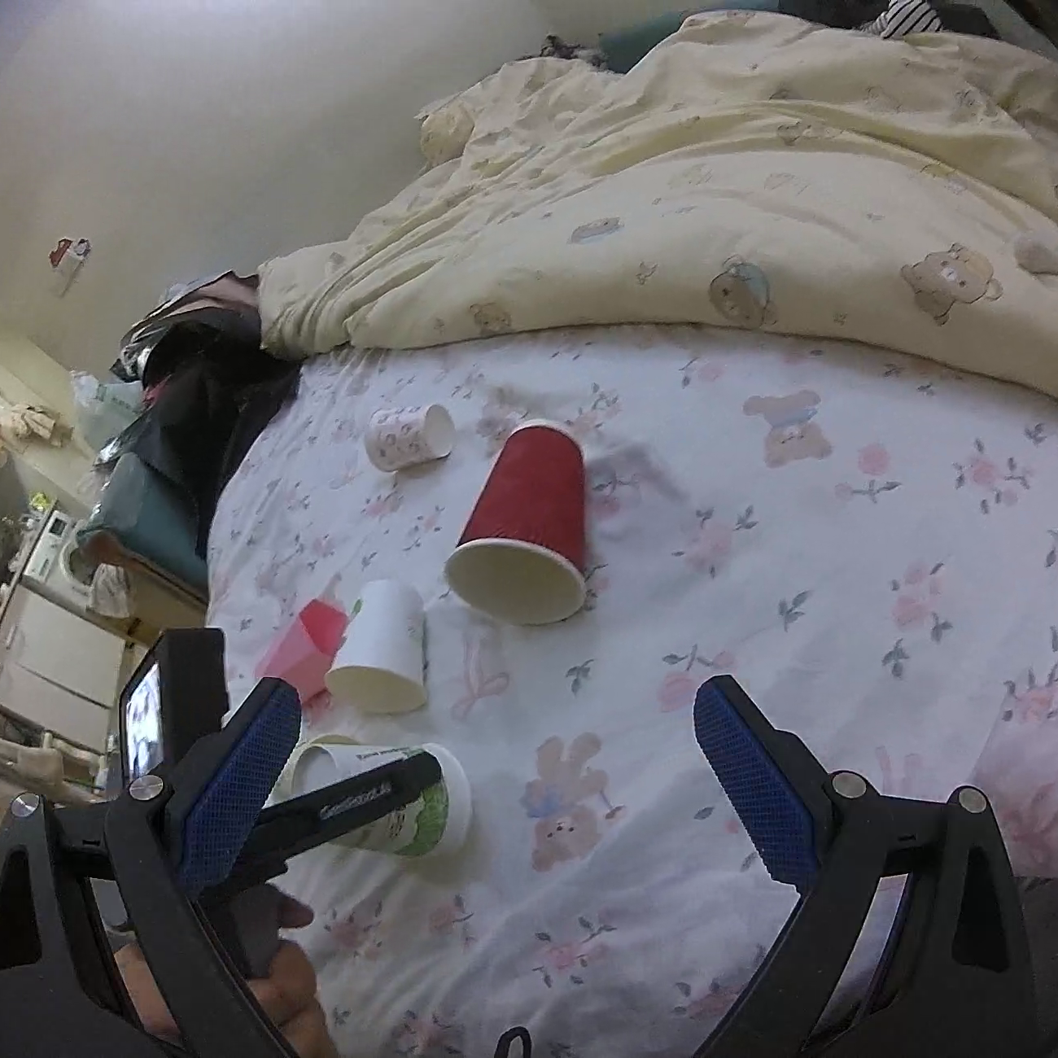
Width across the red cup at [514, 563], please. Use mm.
72
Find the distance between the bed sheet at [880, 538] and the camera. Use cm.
20.5
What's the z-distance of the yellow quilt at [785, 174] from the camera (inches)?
11.4
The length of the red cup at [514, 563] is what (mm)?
129
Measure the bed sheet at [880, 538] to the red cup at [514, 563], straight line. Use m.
0.206
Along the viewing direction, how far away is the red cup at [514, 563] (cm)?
28.4
